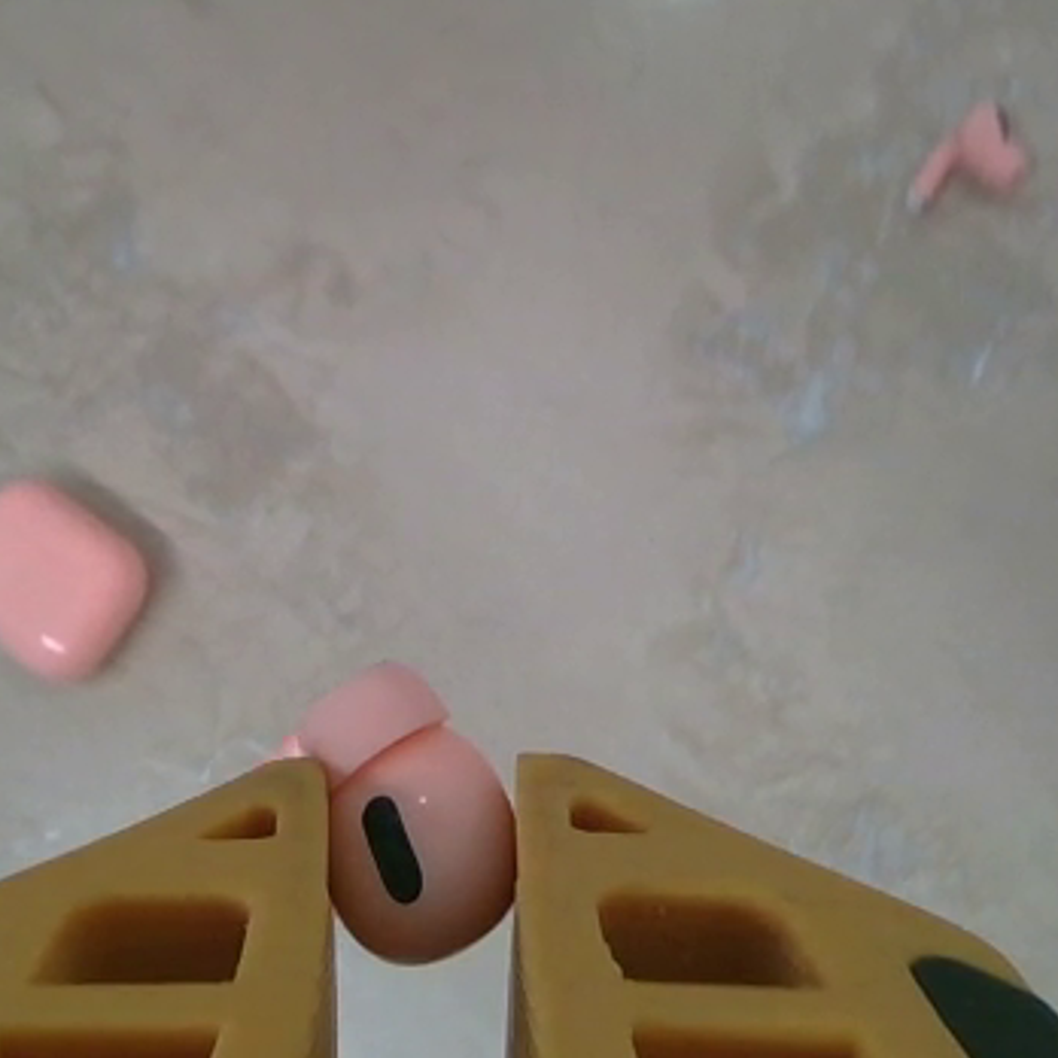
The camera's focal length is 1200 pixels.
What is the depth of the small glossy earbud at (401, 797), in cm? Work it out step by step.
Actual size ≈ 2.1 cm
Edge pixels: (359, 676), (456, 951)
Size in the image = √((456 - 359)² + (951 - 676)²) = 292 px
Depth = focal length · actual size / size in the image = 1200 · 2.1 / 292 = 8.6 cm
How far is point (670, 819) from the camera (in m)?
0.08
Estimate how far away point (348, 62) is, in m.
0.40
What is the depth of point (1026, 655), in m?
0.27
